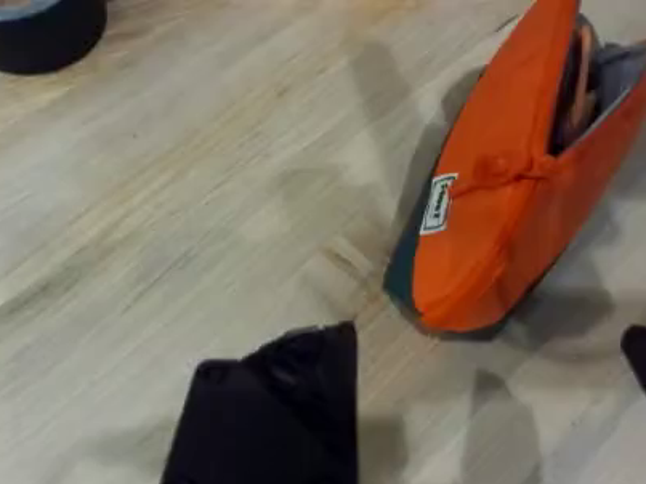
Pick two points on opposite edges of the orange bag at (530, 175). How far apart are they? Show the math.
Real size ≈ 9.5 cm
Endpoints: (450, 131), (591, 210)
Size in the image = √((591 − 450)² + (210 − 131)²) = 162 px
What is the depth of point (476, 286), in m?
0.296
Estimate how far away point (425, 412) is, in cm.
34.6
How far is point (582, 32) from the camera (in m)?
0.377
